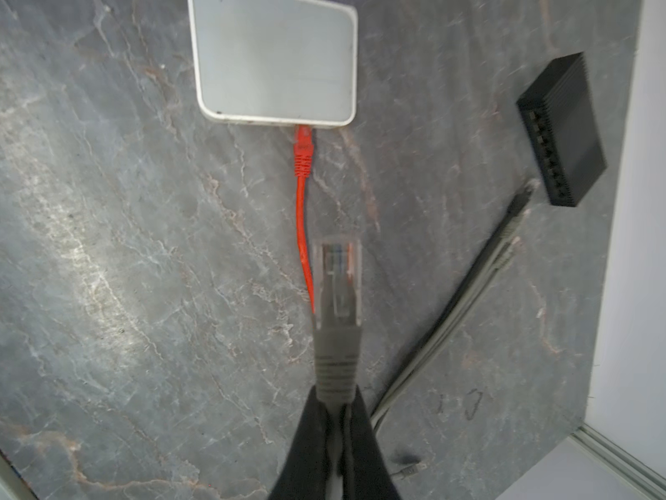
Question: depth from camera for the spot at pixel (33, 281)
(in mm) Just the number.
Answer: 169

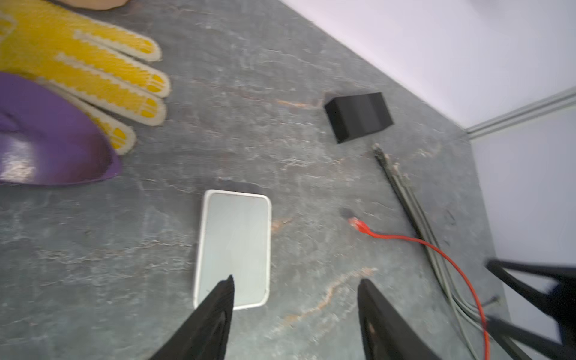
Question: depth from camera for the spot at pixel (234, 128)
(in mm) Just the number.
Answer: 254

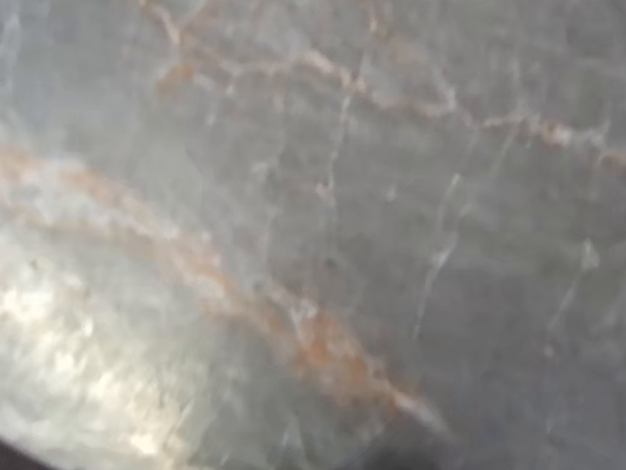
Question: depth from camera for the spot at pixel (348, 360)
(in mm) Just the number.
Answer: 94

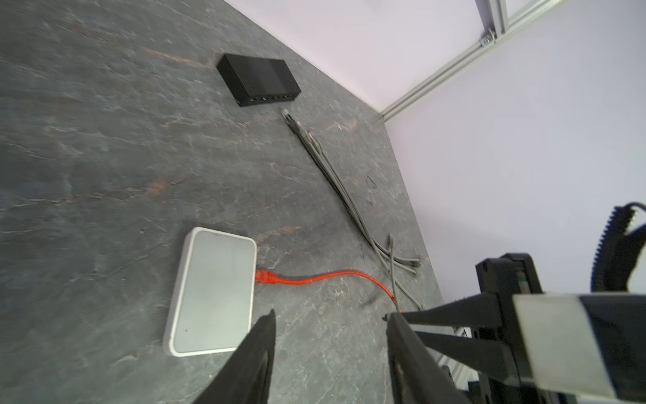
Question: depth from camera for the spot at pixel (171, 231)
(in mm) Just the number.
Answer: 229

